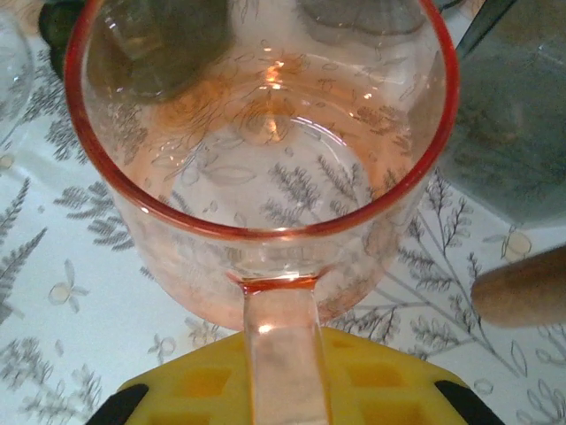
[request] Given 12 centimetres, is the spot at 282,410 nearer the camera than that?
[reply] yes
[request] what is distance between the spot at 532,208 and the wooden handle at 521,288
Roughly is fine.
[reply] 6 centimetres
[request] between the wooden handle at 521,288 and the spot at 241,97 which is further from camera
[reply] the spot at 241,97
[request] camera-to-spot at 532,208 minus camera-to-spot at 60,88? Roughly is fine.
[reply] -3 centimetres
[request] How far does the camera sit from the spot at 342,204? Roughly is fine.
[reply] 15 centimetres
